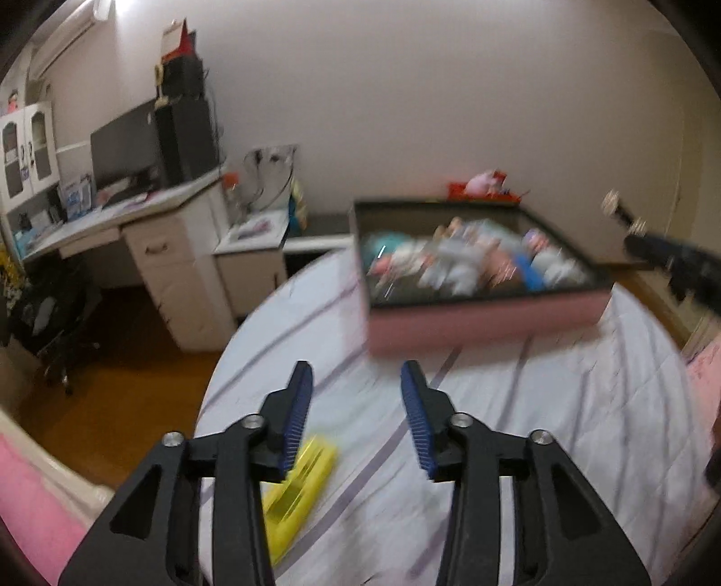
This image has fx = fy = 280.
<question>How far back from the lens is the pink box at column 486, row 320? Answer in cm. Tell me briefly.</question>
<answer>21.0 centimetres or so.</answer>
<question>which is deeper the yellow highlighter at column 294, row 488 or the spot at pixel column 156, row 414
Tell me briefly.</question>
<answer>The spot at pixel column 156, row 414.</answer>
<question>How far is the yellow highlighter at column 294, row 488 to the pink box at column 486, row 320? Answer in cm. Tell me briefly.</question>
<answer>My estimate is 18.7 centimetres.</answer>
